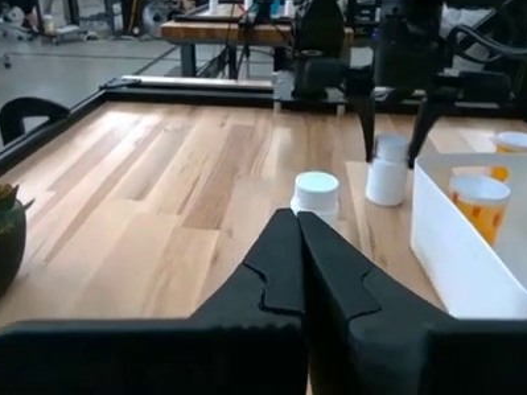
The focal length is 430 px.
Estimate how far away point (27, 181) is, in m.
0.496
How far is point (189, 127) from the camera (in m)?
0.672
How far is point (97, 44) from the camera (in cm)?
507.5
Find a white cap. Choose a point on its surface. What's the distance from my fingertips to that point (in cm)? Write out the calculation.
Where the fingertips would meet: at (301, 235), depth ≈ 11.0 cm
White cap: at (316, 184), depth ≈ 35.3 cm
Ahead = object depth − fingertip depth = 35.3 − 11.0 = 24.3 cm
Right of the fingertips ≈ 3.5 cm
Down from the fingertips ≈ 0.1 cm
Straight-line distance = √(ahead² + right² + down²) = √(24.3² + 3.5² + 0.1²) = 24.6 cm
